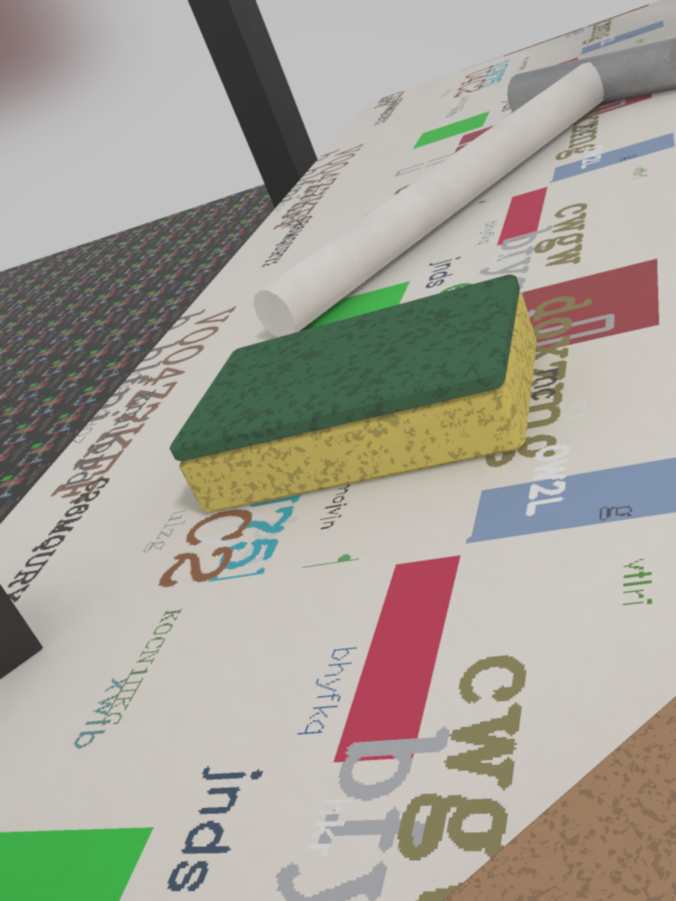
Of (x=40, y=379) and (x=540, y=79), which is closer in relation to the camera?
(x=540, y=79)

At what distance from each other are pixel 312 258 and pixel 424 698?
27.1cm

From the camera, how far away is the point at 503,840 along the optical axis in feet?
0.579

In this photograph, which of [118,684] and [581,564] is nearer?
[581,564]

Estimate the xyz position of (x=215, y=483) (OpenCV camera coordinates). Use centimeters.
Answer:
(-4.0, 1.1, 31.7)

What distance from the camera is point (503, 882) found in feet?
0.383

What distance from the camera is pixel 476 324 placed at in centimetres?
30.7

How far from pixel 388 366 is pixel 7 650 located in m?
0.141

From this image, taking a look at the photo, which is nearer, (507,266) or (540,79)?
(507,266)

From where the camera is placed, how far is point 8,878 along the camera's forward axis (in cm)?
21.6

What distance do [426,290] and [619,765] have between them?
0.323 m

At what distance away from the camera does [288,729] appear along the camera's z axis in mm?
223

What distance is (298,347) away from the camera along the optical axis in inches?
13.67

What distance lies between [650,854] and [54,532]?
0.285 m

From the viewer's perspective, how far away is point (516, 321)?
31.6cm

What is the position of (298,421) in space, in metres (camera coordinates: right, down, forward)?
(-0.012, -0.009, 0.297)

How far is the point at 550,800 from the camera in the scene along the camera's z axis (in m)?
0.180

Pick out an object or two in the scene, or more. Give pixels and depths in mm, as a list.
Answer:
- hammer [462,177]: 495 mm
